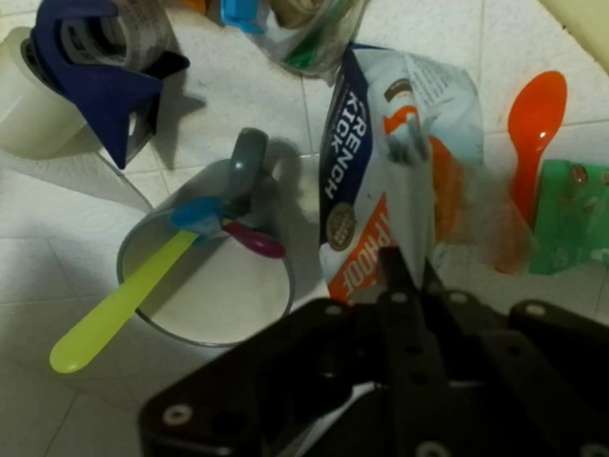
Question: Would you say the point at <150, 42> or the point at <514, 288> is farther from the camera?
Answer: The point at <514, 288>.

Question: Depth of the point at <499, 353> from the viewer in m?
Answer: 0.095 m.

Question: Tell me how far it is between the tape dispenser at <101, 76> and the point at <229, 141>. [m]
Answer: 0.095 m.

